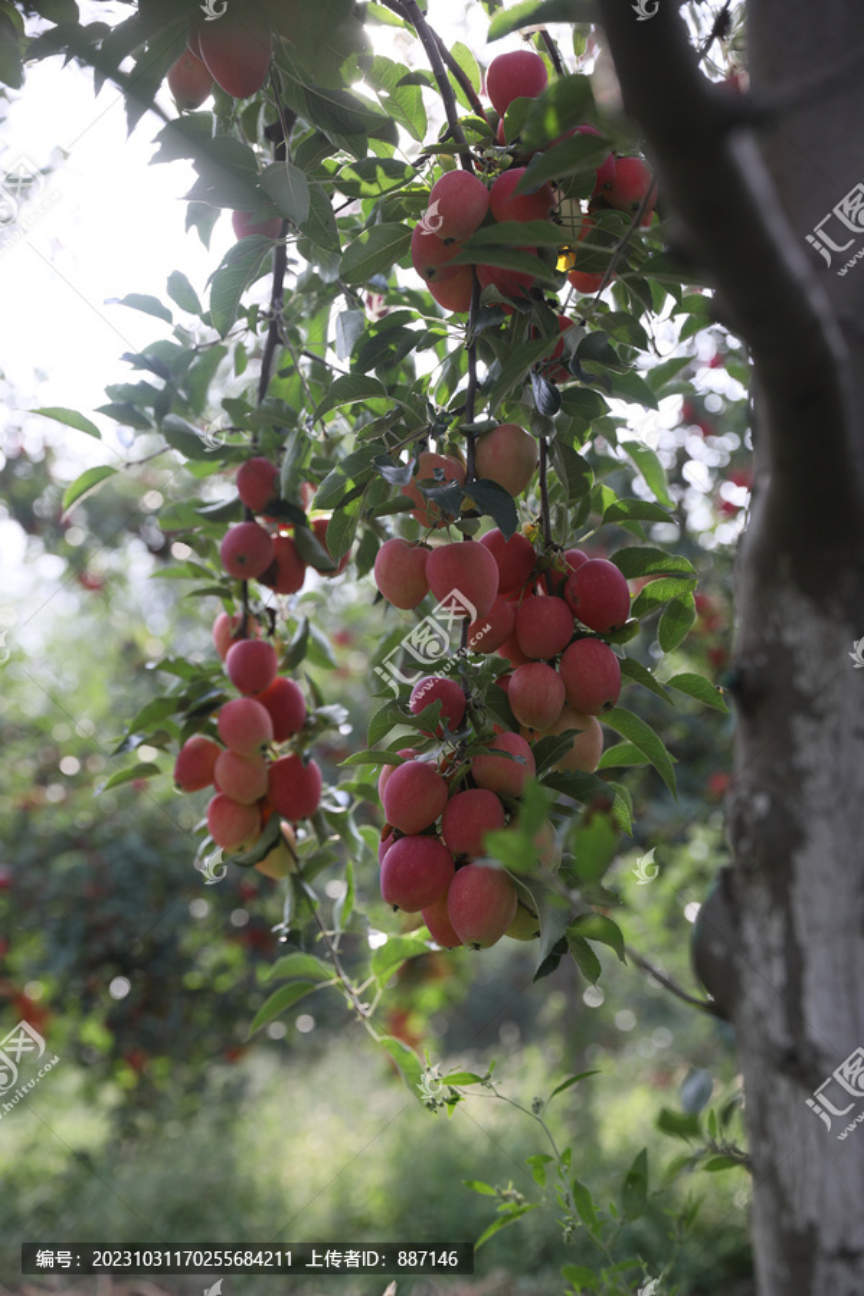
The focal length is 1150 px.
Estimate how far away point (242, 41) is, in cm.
60.4
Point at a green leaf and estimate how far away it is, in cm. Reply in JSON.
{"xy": [235, 280], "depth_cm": 67.9}
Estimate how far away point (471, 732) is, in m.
0.571
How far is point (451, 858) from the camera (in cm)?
58.0
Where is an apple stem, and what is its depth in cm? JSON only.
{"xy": [545, 493], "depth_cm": 63.9}
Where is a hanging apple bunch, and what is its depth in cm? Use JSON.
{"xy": [504, 762], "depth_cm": 55.8}
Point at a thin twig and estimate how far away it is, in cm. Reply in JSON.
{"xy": [673, 985], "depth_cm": 76.1}
